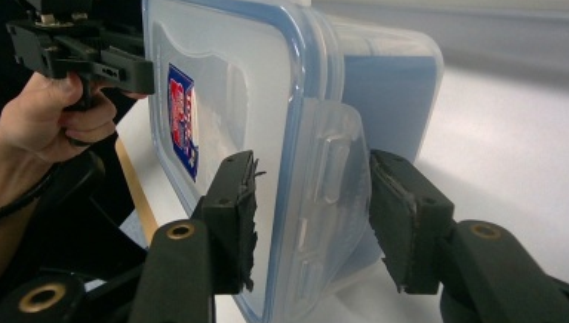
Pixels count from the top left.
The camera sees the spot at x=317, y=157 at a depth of 0.094 metres.
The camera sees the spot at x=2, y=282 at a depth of 0.382 metres.
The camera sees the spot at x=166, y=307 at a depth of 0.049 metres.
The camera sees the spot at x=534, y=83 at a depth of 0.163 metres.
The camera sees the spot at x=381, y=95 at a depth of 0.103 metres.
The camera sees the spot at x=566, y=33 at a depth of 0.165 metres.
